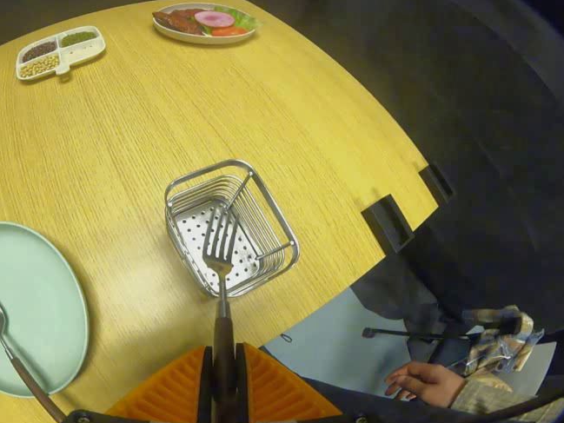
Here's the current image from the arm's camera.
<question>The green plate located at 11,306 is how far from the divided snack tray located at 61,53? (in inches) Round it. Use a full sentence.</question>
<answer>distance from the divided snack tray located at 61,53 to the green plate located at 11,306 is roughly 18 in</answer>
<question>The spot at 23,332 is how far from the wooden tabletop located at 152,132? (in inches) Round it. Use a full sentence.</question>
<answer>distance from the wooden tabletop located at 152,132 to the spot at 23,332 is roughly 12 in</answer>
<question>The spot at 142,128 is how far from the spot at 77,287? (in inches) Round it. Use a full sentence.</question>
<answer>distance from the spot at 77,287 to the spot at 142,128 is roughly 9 in</answer>
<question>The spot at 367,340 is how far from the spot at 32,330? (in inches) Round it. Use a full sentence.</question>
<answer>distance from the spot at 32,330 to the spot at 367,340 is roughly 63 in</answer>
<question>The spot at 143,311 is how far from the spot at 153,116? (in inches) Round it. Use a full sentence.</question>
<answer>distance from the spot at 153,116 to the spot at 143,311 is roughly 11 in</answer>
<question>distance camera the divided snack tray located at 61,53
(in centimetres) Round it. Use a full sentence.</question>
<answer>Looking through the camera, the divided snack tray located at 61,53 is about 29 cm away.</answer>
